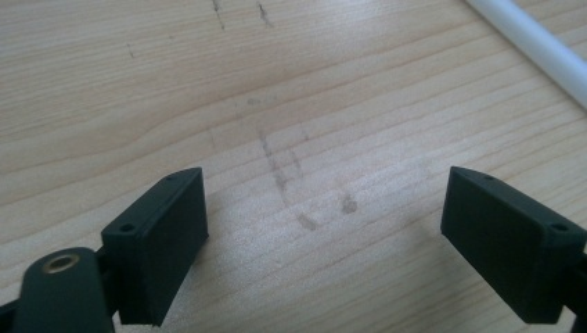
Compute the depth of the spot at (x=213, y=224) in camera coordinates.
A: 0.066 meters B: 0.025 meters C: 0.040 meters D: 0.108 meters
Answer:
D
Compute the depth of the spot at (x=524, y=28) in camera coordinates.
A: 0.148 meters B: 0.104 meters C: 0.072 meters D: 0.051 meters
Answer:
A
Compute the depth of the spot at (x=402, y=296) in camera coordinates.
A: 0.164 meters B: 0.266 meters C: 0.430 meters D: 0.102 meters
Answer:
D
